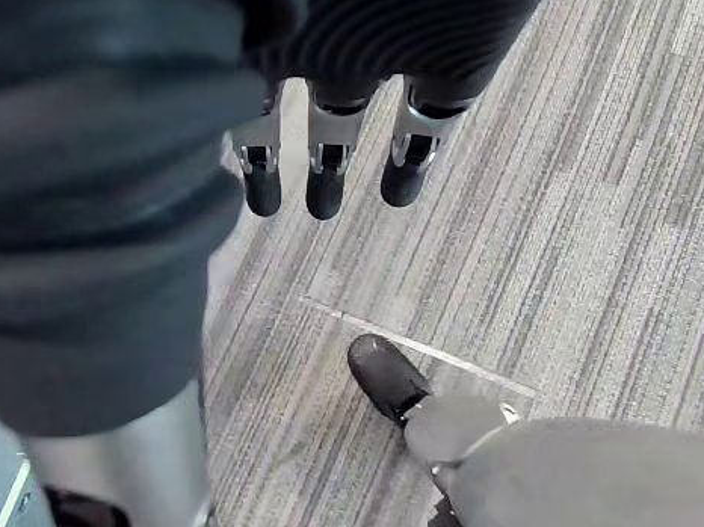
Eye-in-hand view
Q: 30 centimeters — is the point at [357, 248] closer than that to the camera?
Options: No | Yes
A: No
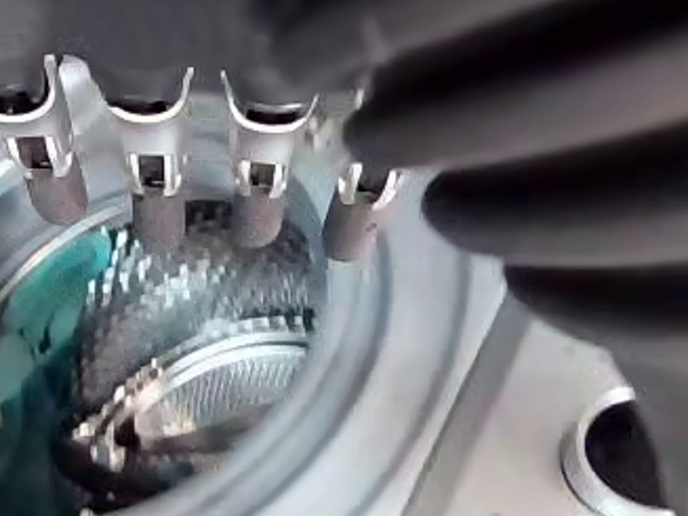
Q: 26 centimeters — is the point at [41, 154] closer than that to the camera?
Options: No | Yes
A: Yes
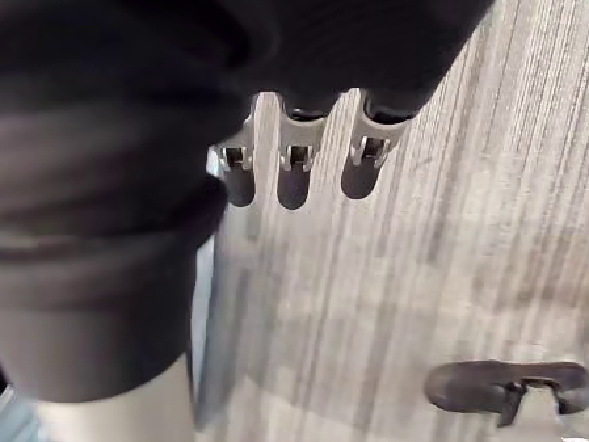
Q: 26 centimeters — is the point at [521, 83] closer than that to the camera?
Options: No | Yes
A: No
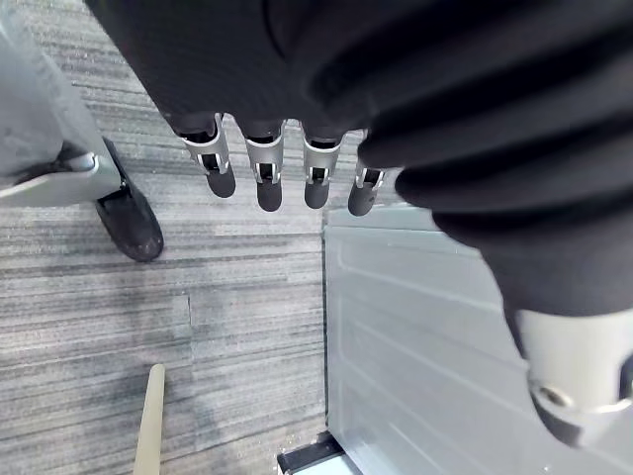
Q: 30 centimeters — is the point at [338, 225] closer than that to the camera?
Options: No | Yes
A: No
